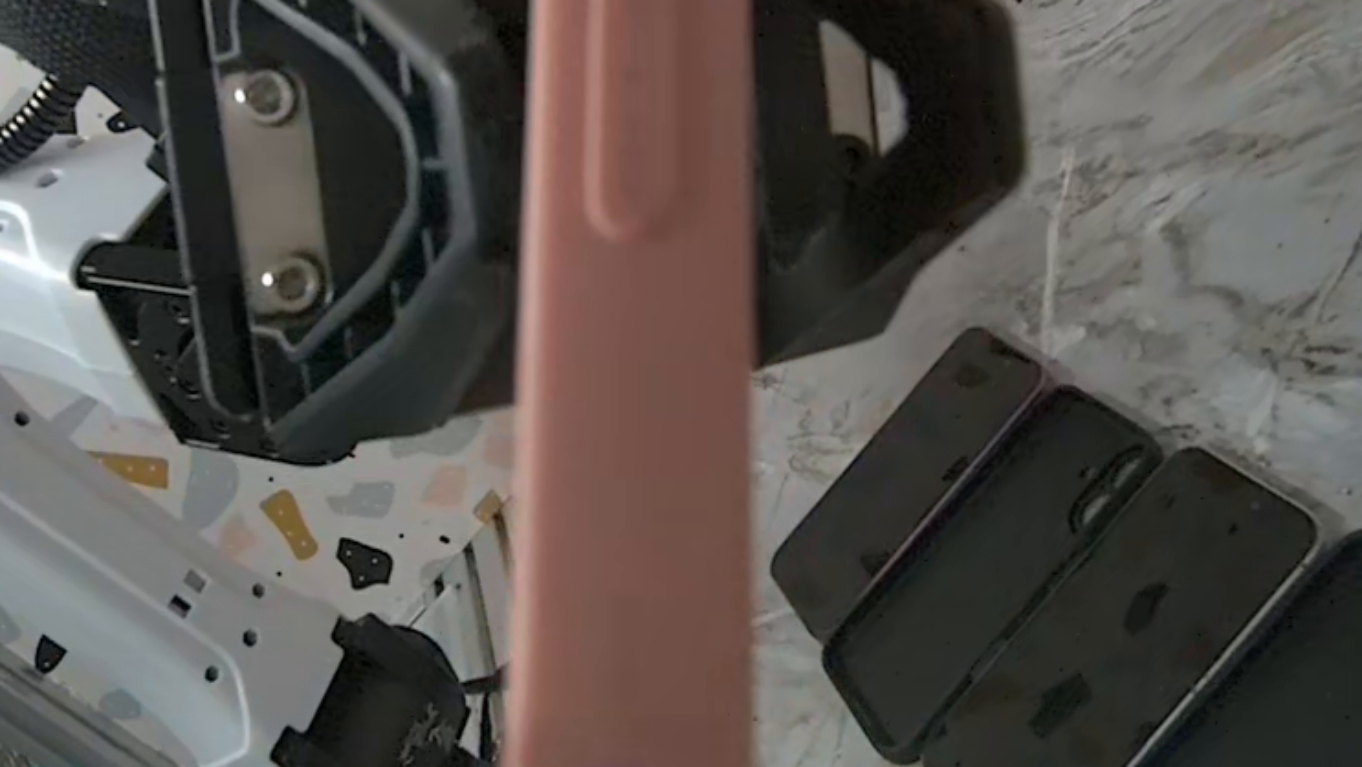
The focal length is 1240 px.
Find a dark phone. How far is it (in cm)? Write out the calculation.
Position in the image: (1192, 562)
Edges: (1043, 600), (1173, 713)
Size in pixels = sqrt((1173 - 1043)**2 + (713 - 600)**2) = 172 px
True size ~ 5.8 cm
Distance from the camera = focal length * true size / size in pixels = 1240 * 5.8 / 172 = 41.8 cm
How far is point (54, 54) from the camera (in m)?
0.263
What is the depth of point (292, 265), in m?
0.153
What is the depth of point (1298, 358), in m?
0.444
